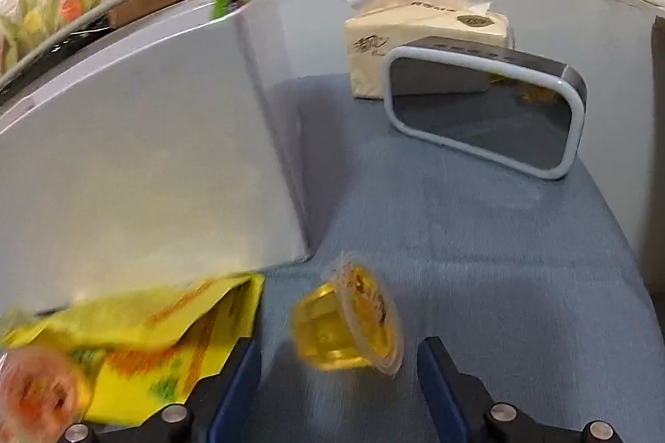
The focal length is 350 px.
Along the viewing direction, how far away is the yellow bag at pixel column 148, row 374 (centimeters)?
12.2 cm.

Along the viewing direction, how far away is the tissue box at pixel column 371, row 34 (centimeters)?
24.0 cm.

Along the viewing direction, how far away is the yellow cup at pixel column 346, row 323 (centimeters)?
10.9 cm.

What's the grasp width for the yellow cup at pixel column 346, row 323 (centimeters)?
3.8 cm.

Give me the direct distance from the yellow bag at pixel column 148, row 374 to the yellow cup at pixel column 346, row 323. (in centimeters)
8.6 cm.

